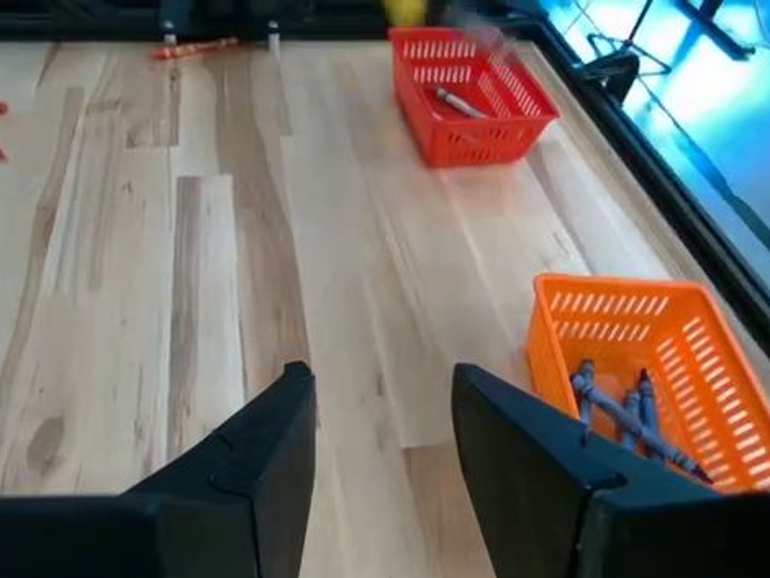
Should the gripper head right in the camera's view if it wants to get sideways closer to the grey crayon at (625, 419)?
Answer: yes
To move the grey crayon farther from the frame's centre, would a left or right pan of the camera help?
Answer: left
